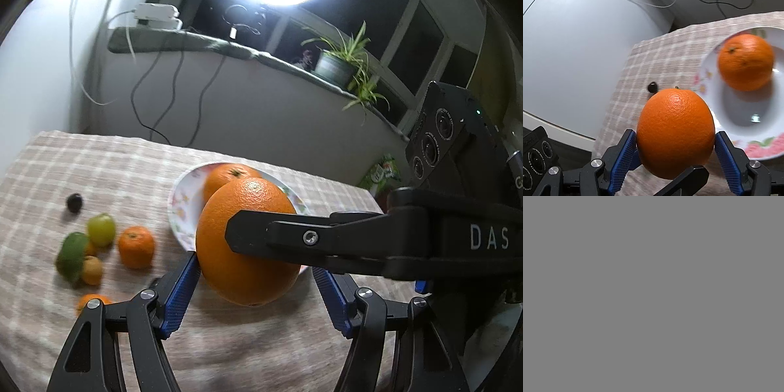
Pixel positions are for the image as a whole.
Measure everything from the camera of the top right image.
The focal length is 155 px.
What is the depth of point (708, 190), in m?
0.17
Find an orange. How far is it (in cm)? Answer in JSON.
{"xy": [675, 131], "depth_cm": 9.8}
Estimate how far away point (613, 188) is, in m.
0.06
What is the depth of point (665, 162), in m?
0.10
